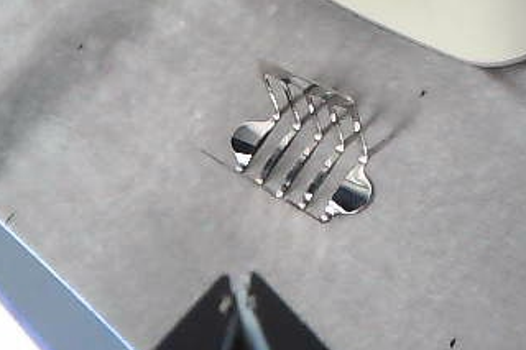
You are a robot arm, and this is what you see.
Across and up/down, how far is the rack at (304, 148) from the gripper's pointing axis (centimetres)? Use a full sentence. It's 4.4 cm right and 10.9 cm down in the gripper's frame.
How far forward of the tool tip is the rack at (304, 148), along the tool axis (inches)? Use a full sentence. Only counting the approach direction, the rack at (304, 148) is forward of the fingertip plane by 14.3 in.
